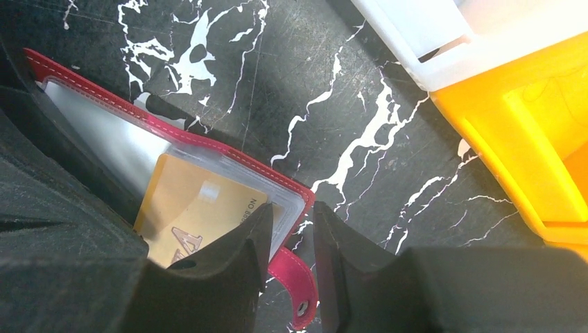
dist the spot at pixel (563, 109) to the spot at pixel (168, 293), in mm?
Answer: Somewhere around 224 millimeters.
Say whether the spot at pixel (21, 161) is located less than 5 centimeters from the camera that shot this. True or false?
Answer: False.
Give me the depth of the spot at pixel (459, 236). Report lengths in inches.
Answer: I'd estimate 8.1 inches.
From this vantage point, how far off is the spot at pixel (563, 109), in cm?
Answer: The spot at pixel (563, 109) sits about 17.3 centimeters away.
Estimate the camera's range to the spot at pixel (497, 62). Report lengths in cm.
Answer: 10.8 centimeters from the camera.
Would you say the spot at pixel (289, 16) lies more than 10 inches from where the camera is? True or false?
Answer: False.
